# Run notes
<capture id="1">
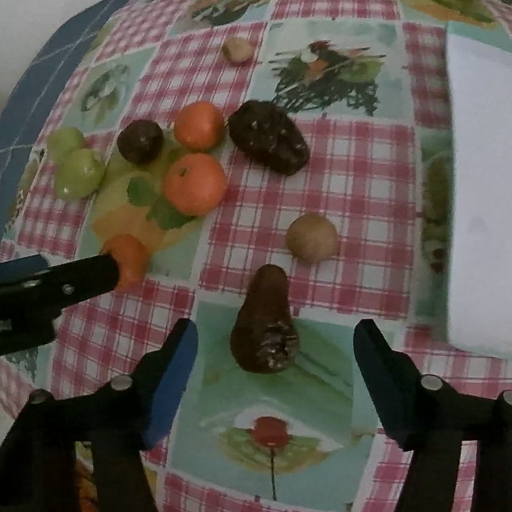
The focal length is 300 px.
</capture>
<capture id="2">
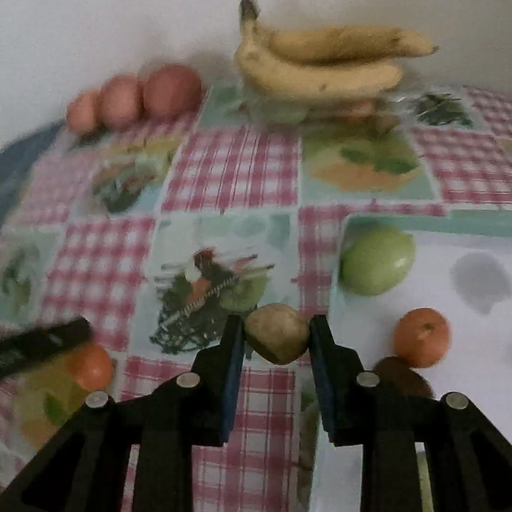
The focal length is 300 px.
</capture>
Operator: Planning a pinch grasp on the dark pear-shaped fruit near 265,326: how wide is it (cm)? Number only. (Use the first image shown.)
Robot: 2.9
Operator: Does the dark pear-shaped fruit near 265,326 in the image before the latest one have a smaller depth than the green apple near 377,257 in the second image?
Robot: Yes
